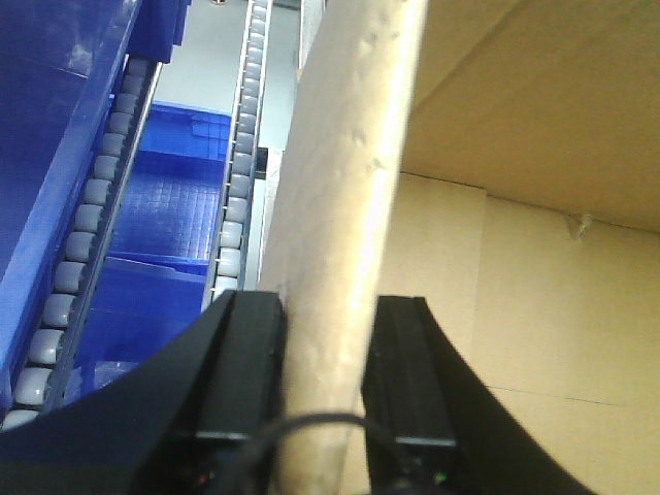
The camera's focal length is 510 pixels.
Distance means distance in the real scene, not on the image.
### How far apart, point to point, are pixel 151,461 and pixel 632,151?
approx. 29.5 cm

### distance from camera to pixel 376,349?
approx. 9.7 cm

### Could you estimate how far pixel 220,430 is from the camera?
approx. 7.6 cm

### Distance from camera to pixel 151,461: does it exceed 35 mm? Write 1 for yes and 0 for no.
1

